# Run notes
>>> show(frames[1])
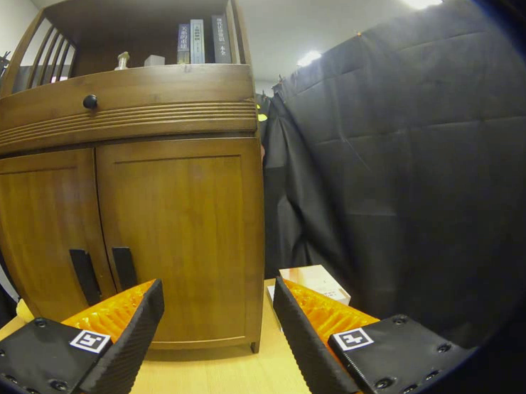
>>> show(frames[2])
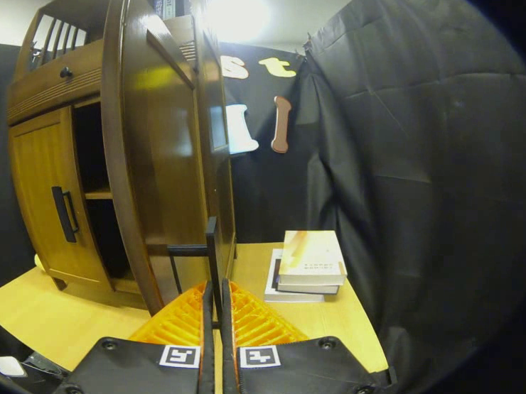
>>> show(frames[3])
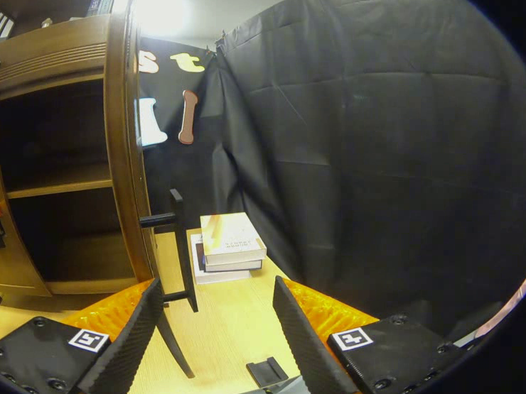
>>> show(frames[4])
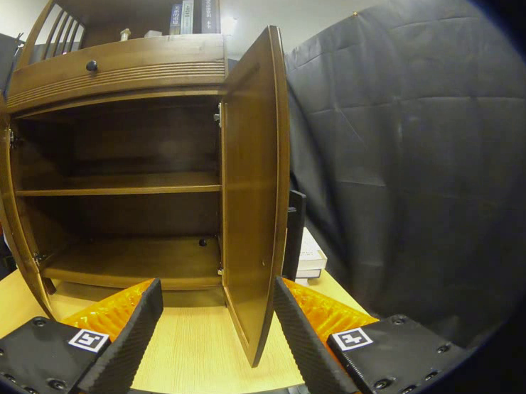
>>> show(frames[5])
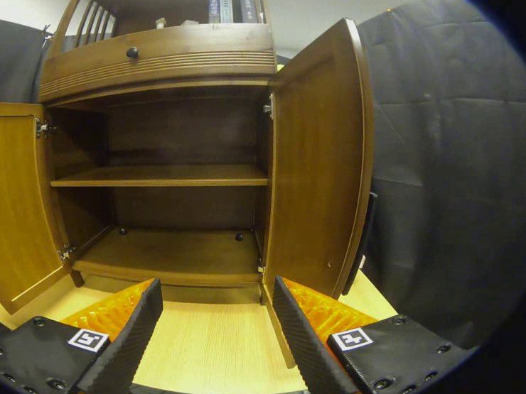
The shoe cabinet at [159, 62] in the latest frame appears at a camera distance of 13.3 in.
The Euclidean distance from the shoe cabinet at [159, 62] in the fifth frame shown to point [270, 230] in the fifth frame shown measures 17.6 in.
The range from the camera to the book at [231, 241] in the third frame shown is 25.6 in.
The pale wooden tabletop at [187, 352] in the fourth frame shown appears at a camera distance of 14.3 in.
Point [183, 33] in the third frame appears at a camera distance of 48.7 in.
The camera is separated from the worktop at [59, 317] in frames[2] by 13.9 in.
